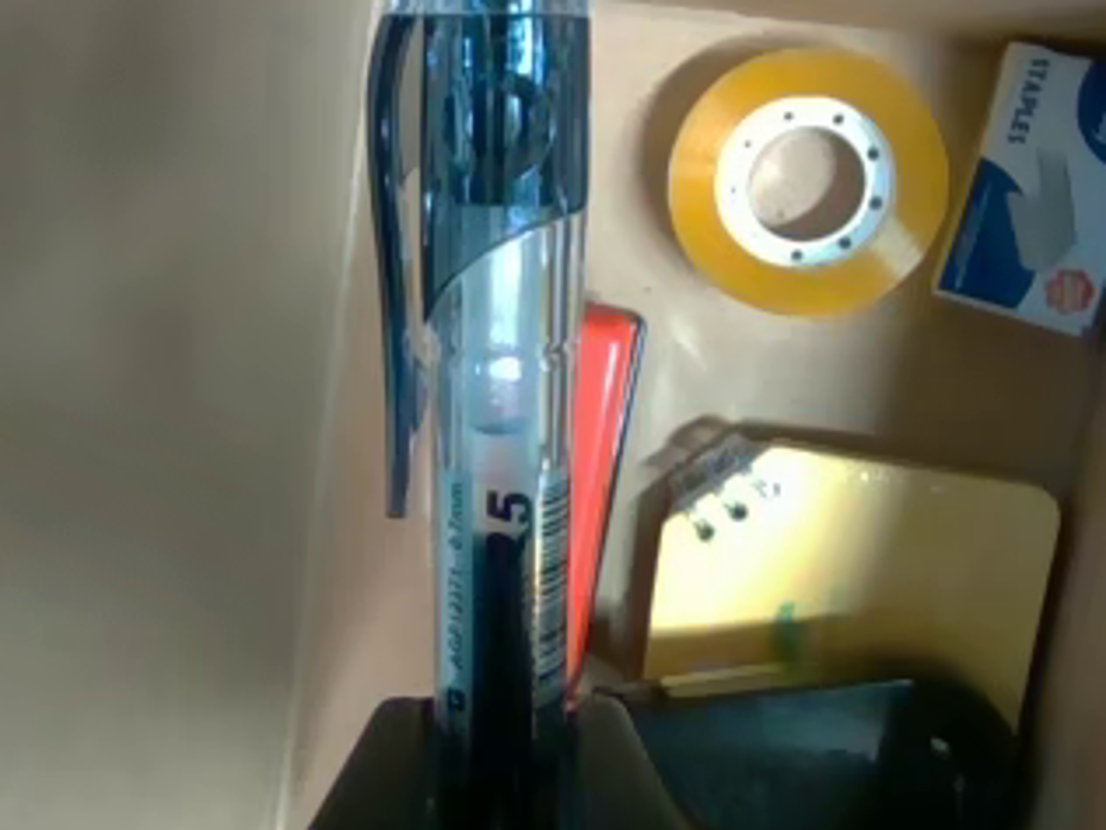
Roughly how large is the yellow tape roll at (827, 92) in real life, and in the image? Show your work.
True span ≈ 5.5 cm
Edges: (670, 182), (946, 182)
Apparent span = 946 - 670 = 276 px
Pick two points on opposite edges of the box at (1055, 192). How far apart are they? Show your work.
True span ≈ 5.2 cm
Edges: (1018, 316), (1096, 58)
Apparent span = √((1096 - 1018)² + (316 - 58)²) = 270 px
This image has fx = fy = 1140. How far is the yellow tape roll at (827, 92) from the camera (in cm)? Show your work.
Depth = focal length × true span / apparent span = 1140 × 5.5 / 276 = 22.7 cm
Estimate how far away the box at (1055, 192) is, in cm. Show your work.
Depth = focal length × true span / apparent span = 1140 × 5.2 / 270 = 22.0 cm
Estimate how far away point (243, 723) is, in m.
0.191
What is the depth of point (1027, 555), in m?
0.235
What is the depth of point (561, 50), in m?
0.077
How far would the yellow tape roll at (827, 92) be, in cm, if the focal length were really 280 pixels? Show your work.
Depth = focal length × true span / apparent span = 280 × 5.5 / 276 = 5.6 cm
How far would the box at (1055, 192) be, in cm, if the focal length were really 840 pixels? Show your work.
Depth = focal length × true span / apparent span = 840 × 5.2 / 270 = 16.2 cm
